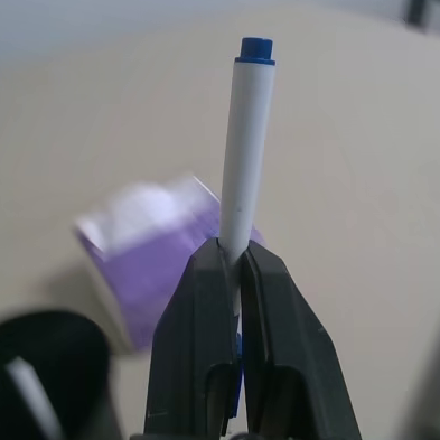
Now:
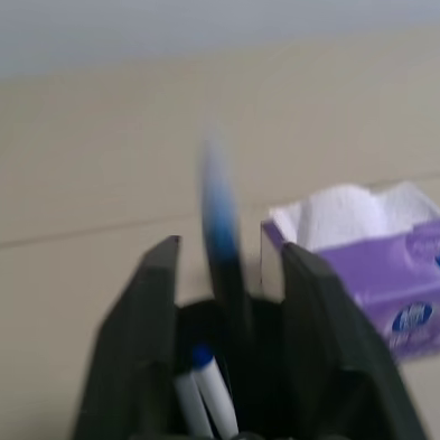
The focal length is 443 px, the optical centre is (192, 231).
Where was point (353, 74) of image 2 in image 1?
[172, 69]
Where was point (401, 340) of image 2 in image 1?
hidden
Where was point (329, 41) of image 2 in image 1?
[151, 37]
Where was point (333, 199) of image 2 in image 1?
[132, 204]
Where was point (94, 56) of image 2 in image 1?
out of view
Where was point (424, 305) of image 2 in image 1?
hidden
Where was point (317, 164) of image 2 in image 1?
[141, 162]
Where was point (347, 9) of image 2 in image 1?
[164, 3]
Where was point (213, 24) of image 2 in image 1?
[36, 28]
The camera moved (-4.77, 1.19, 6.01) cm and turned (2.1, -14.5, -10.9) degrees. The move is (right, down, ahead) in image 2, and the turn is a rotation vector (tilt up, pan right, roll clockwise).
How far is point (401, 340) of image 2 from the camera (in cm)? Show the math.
Same point in image 1: hidden, so can't triangulate
Depth by eye ≈ 25.7 cm
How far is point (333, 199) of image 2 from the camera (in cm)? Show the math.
Same point in image 1: (132, 204)
Lens distortion: small
Corrected for the turn = (132, 204) rotated by (-2.1, 14.5, 10.9) degrees = (249, 220)
Parallax in x = 249 − 333 = -84 px
Pixels from centre = 249 − 192 = 57 px
Depth = (focal length × move right − pixels from centre × move ahead) ÷ parallax = (443 × (-4.77) − 57 × 6.01) ÷ (-84) = (-2113.11 − 342.57) ÷ (-84) = -2455.68 ÷ (-84) = 29.2 cm
